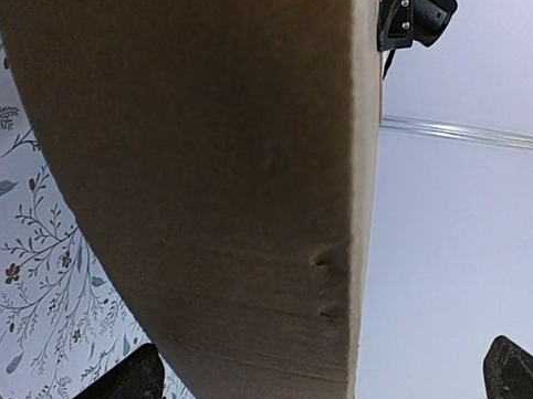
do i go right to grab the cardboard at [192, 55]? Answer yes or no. No.
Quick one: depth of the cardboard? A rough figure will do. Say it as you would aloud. Four centimetres.
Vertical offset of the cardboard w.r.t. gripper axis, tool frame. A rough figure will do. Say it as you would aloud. Up: eight centimetres.
